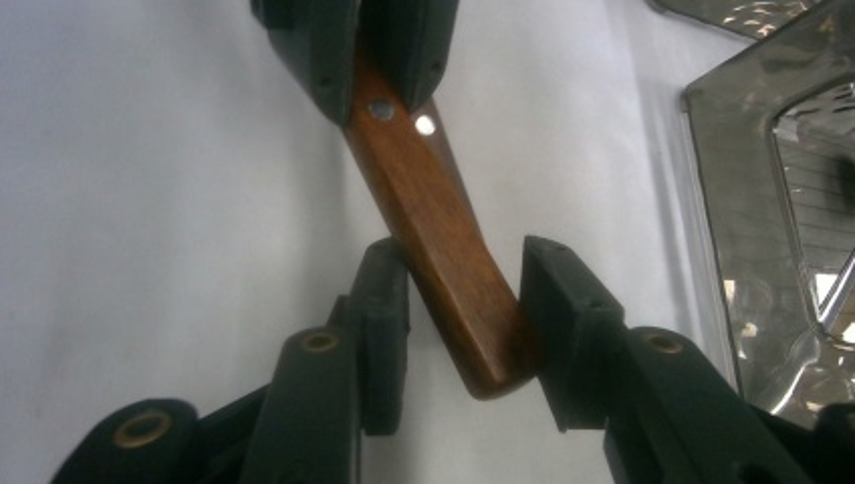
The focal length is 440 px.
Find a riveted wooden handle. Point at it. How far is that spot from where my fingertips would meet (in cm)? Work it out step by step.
Where the fingertips would meet: at (461, 268), depth ~ 11.2 cm
Riveted wooden handle: at (484, 329), depth ~ 8.0 cm
Ahead = object depth - fingertip depth = 8.0 - 11.2 = -3.2 cm
Right of the fingertips ~ 0.2 cm
Down from the fingertips ~ 0.9 cm
Distance = sqrt(ahead**2 + right**2 + down**2) = sqrt((-3.2)**2 + 0.2**2 + 0.9**2) = 3.3 cm
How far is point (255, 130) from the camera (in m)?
0.12
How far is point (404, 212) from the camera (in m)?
0.09
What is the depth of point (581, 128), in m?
0.17
